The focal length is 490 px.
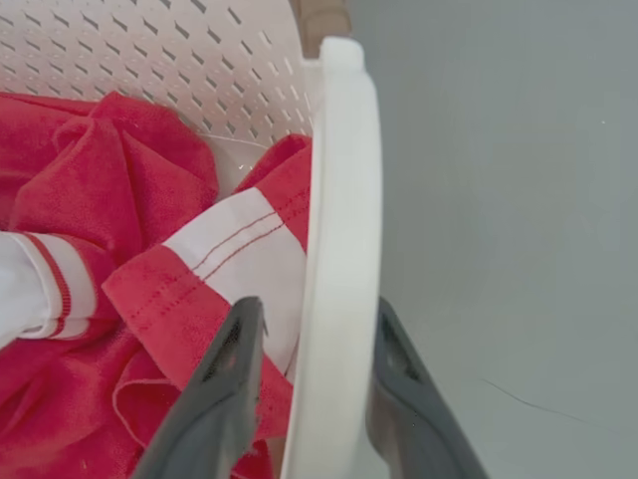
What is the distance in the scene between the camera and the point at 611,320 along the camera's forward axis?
0.219m

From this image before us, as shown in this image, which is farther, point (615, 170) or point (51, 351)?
point (615, 170)

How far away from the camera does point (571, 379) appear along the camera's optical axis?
0.713 ft

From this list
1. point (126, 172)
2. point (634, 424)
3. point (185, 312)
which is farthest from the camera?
point (634, 424)

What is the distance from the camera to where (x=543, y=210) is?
0.735ft

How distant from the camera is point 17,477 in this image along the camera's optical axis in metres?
0.155

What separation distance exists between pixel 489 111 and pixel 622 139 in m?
0.060

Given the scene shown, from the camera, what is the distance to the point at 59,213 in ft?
0.503

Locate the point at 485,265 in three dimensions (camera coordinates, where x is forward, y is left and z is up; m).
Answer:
(0.224, -0.075, -0.012)

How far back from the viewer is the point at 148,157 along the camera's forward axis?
174 millimetres

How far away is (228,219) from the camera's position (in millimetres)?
137

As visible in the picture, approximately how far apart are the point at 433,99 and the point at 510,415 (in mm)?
146

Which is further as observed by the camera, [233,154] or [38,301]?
[233,154]

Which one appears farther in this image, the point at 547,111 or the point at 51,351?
the point at 547,111

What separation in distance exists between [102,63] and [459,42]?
0.522 feet

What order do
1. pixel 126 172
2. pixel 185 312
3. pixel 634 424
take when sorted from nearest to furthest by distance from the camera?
pixel 185 312, pixel 126 172, pixel 634 424

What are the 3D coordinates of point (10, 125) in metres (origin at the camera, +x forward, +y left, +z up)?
(0.182, 0.119, 0.044)

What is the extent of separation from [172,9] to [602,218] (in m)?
0.197

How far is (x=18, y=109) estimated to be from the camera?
0.602 ft

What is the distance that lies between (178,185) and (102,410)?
3.08 inches

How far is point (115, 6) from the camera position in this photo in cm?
14.2

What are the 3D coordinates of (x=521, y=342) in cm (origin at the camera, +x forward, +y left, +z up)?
(22.0, -8.9, -4.6)

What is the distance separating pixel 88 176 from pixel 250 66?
0.064 meters
